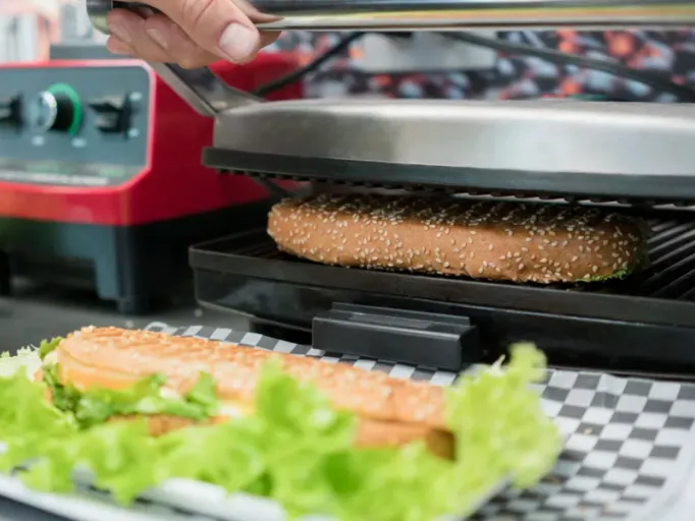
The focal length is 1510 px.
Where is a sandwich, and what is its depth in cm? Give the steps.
Location: (238, 384)
Endpoints: (54, 352), (442, 415)
Size in the image = sqrt((442 - 54)^2 + (415 - 352)^2) = 393 px
Real size: about 19.0 cm
Depth = focal length * real size / size in the image = 1510 * 19.0 / 393 = 73.0 cm
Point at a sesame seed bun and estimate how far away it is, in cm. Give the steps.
Location: (462, 237)
Endpoints: (268, 228), (643, 247)
Size in the image = sqrt((643 - 268)^2 + (247 - 228)^2) = 375 px
Real size: about 20.7 cm
Depth = focal length * real size / size in the image = 1510 * 20.7 / 375 = 83.4 cm
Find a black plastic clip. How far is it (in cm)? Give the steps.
Location: (398, 337)
Endpoints: (313, 327), (477, 345)
Size in the image = sqrt((477 - 313)^2 + (345 - 327)^2) = 165 px
Real size: about 9.0 cm
Depth = focal length * real size / size in the image = 1510 * 9.0 / 165 = 82.4 cm
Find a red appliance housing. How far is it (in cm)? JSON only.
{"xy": [103, 175], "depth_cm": 98.6}
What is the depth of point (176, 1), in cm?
80.3
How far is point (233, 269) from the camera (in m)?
0.890
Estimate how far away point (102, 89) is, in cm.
99.1
